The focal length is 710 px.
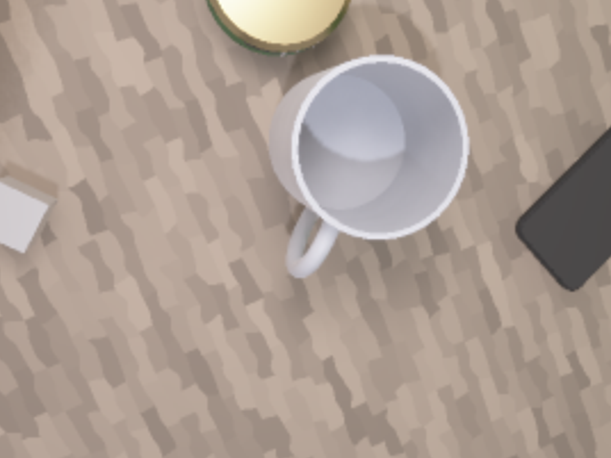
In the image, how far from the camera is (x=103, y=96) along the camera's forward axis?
427 mm

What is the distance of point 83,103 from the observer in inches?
16.79

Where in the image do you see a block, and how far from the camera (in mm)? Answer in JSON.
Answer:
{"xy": [14, 213], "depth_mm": 401}

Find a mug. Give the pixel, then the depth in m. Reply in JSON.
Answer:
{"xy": [365, 153], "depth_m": 0.452}

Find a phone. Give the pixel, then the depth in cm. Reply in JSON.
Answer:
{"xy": [609, 190], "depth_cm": 47.8}

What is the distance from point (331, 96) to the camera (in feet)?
1.456

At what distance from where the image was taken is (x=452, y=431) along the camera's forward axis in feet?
1.626

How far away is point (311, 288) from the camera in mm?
464

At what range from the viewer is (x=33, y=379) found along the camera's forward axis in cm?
44.6
